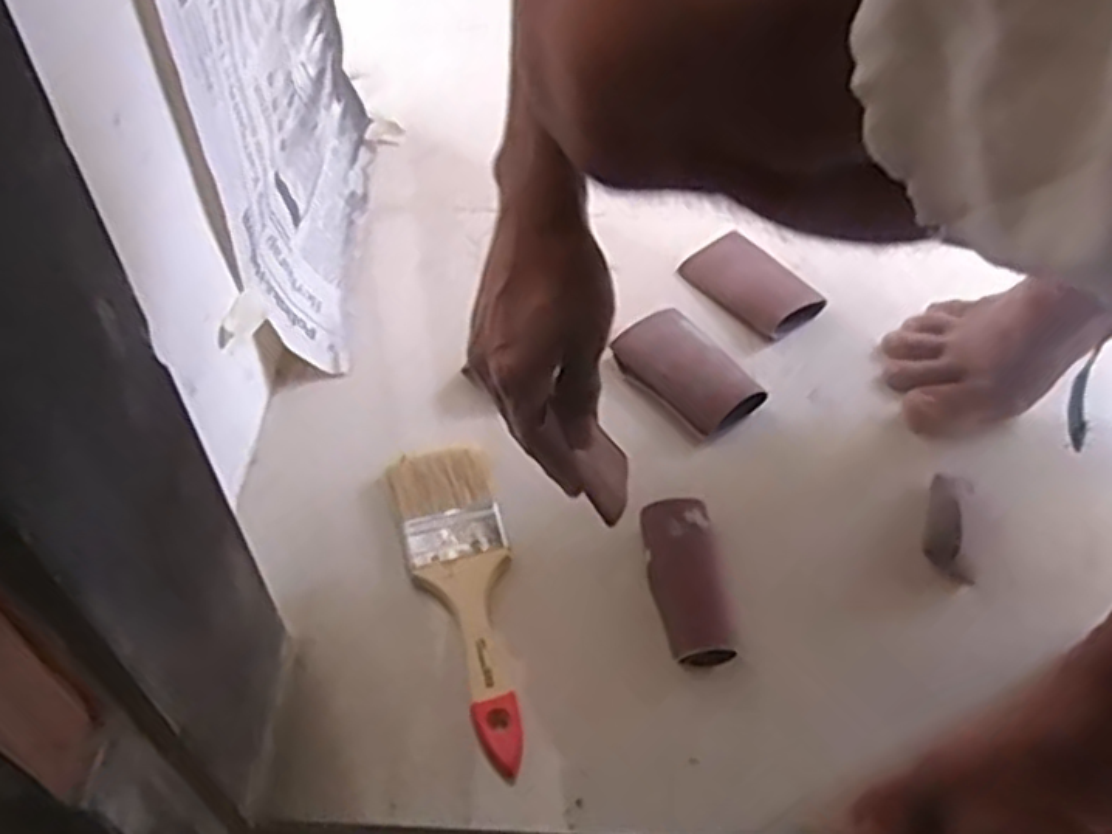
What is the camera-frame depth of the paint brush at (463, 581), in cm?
54.8
